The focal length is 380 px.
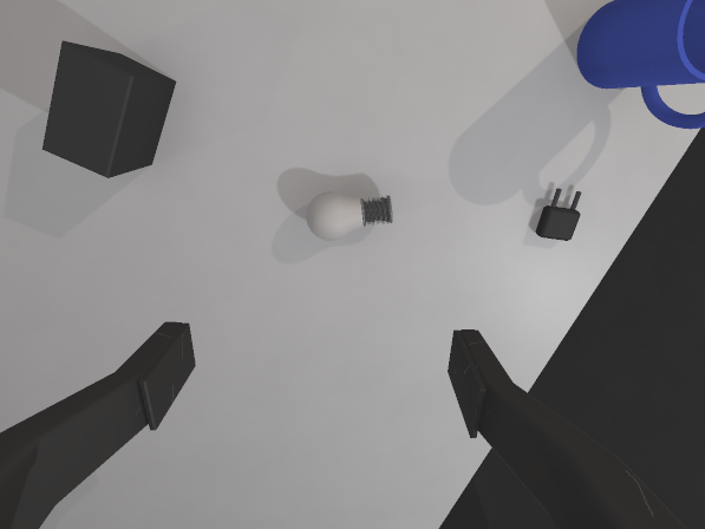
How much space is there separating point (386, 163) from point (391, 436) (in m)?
0.328

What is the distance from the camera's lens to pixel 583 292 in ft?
1.297

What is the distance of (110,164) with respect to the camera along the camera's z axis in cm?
27.3

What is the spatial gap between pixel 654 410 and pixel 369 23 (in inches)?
24.54

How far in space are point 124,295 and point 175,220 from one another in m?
0.104

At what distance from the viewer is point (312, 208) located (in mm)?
323

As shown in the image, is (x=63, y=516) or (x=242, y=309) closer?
(x=242, y=309)

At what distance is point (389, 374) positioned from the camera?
0.434 m

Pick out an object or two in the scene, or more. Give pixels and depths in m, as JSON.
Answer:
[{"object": "mug", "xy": [654, 44], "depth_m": 0.231}, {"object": "bulb", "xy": [345, 214], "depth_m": 0.321}, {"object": "plug", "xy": [559, 220], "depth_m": 0.351}, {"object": "block", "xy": [105, 110], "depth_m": 0.258}]

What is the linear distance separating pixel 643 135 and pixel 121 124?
0.425 m

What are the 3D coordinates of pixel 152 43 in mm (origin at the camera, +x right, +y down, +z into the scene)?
(-161, -178, 304)

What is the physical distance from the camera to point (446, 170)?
34.5cm

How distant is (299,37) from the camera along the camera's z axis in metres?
0.303

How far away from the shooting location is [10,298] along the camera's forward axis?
39.2 cm

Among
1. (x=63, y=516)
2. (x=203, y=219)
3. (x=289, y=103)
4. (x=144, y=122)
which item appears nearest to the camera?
(x=144, y=122)

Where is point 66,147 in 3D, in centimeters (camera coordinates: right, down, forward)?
(-20.2, -8.3, 26.8)

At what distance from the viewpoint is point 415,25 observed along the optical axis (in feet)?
0.986

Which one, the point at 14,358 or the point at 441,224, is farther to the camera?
the point at 14,358
